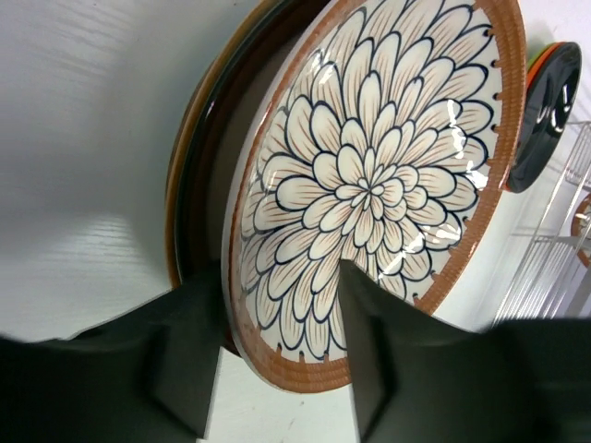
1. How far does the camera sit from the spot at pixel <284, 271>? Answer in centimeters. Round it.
17 centimeters
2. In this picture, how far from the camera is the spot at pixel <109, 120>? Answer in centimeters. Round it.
14 centimeters
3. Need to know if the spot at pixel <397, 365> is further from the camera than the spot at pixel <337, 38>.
nope
